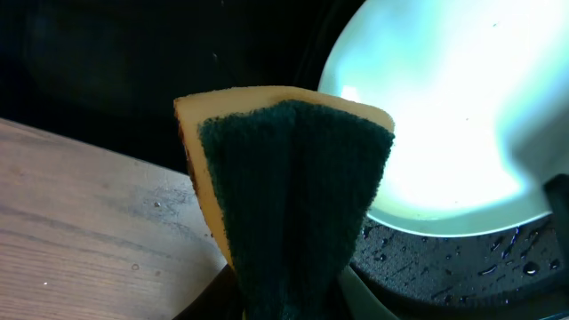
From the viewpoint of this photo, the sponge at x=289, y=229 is 2.5 inches away.
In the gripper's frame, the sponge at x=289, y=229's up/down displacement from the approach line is 1.2 inches up.
